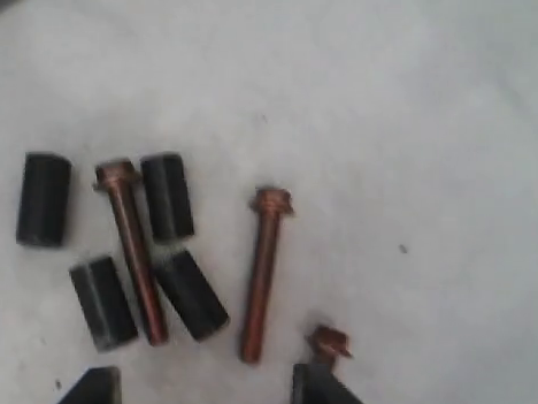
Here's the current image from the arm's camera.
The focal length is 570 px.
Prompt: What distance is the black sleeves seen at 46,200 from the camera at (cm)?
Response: About 21.3 centimeters

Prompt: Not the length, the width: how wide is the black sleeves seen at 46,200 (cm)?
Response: About 1.7 centimeters

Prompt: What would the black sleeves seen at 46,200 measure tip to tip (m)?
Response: About 0.036 meters

